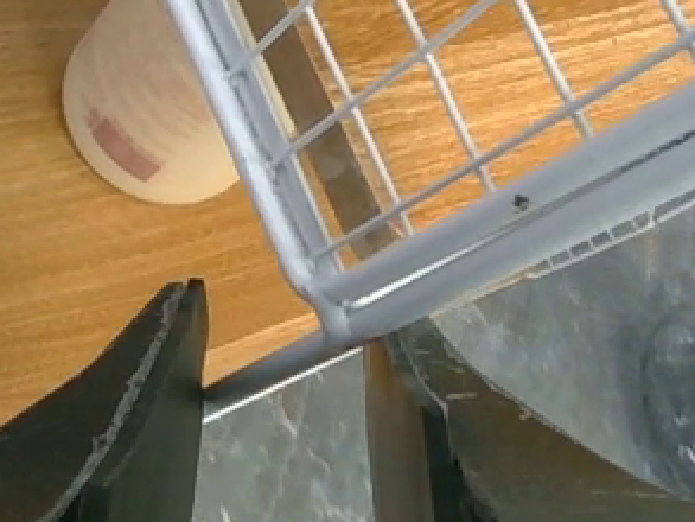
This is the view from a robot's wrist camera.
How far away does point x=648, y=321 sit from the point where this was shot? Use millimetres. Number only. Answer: 533
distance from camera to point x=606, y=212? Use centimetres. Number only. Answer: 10
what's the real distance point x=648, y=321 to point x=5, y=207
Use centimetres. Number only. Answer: 33
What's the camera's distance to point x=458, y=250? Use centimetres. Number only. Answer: 11
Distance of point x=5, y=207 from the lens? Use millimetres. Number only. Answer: 338
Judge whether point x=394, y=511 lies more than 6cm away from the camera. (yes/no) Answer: Yes.
